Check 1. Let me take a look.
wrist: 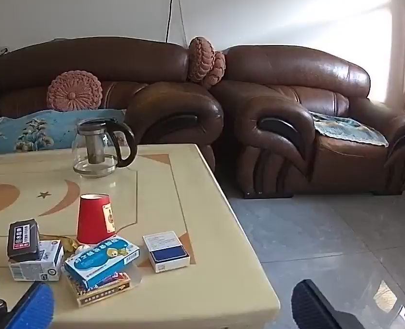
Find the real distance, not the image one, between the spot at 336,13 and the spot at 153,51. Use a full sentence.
Going straight from the spot at 336,13 to the spot at 153,51 covers 1.71m.
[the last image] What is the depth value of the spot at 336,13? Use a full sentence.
The distance from the camera to the spot at 336,13 comes out to 2.27m.
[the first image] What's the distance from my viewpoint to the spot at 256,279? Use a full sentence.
From where the picture was taken, the spot at 256,279 is about 0.46m away.
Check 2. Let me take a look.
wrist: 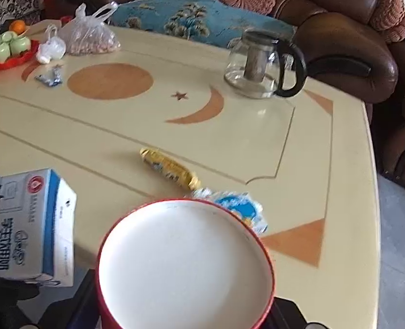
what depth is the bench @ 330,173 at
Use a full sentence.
The picture puts the bench @ 330,173 at a depth of 0.54m.
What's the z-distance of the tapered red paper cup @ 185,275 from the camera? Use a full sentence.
The camera sees the tapered red paper cup @ 185,275 at a depth of 0.08m.
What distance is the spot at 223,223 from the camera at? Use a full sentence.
The picture puts the spot at 223,223 at a depth of 0.10m.
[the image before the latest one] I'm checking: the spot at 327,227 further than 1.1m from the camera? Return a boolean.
true
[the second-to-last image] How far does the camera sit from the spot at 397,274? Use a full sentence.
By my estimate, the spot at 397,274 is 1.12m from the camera.
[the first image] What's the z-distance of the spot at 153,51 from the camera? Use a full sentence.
The spot at 153,51 sits 1.94m from the camera.
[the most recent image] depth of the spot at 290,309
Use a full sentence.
The distance from the camera to the spot at 290,309 comes out to 0.08m.
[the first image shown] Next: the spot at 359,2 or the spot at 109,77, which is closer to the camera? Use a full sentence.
When the spot at 359,2 and the spot at 109,77 are compared by distance to the camera, the closer is the spot at 109,77.
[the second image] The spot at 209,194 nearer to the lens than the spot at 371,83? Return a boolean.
true
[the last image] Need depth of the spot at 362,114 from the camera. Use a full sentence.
The distance between the lens and the spot at 362,114 is 0.77m.
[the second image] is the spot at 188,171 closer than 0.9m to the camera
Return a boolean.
true
